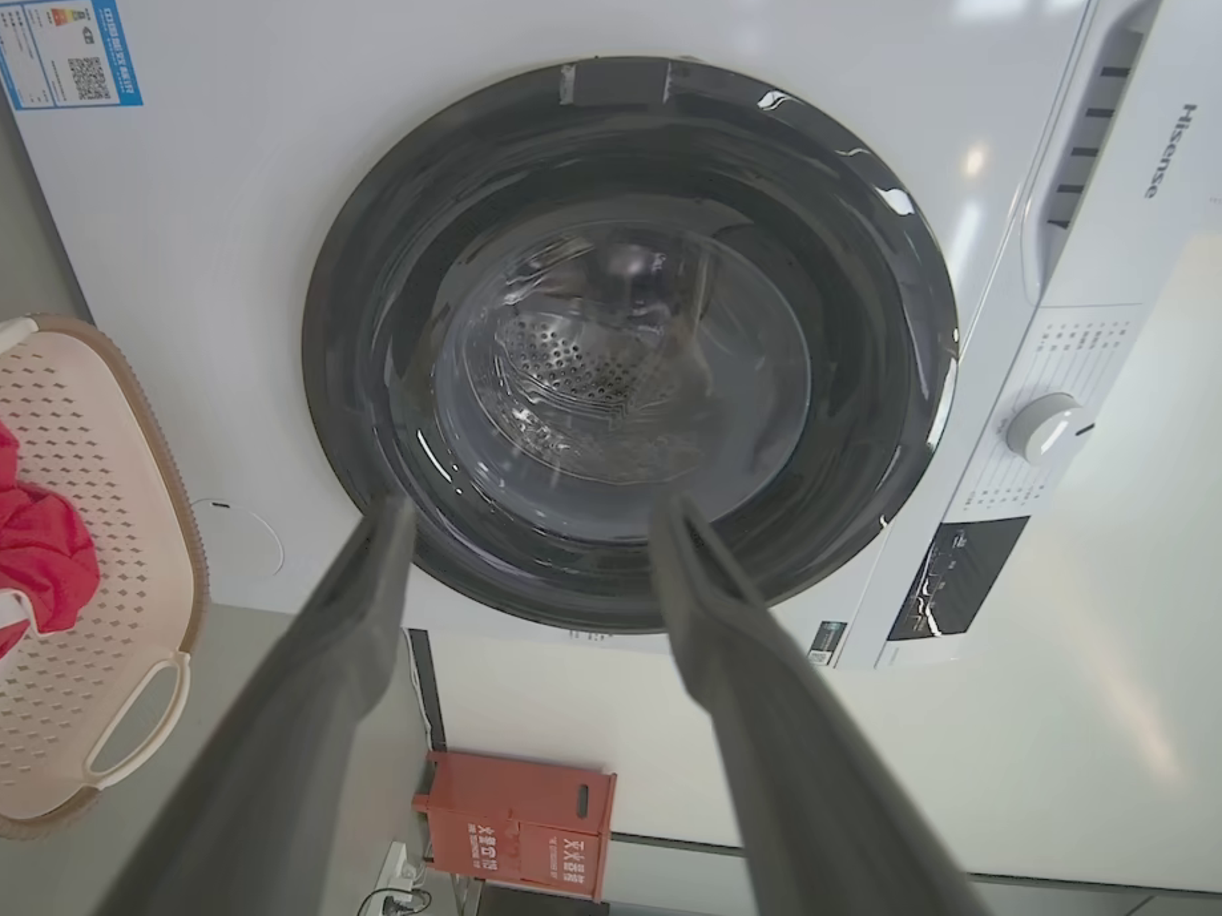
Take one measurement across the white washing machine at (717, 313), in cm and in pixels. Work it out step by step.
Physical size ≈ 85.6 cm
Endpoints: (92, 313), (1145, 313)
Size in the image = 1145 - 92 = 1053 px
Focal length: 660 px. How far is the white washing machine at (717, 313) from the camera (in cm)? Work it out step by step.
Depth = focal length · physical size / size in the image = 660 · 85.6 / 1053 = 53.7 cm
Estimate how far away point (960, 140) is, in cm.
41.5
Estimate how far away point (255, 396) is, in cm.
59.7
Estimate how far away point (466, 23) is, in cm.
41.0
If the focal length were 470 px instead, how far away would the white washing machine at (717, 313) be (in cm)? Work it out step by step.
Depth = focal length · physical size / size in the image = 470 · 85.6 / 1053 = 38.2 cm
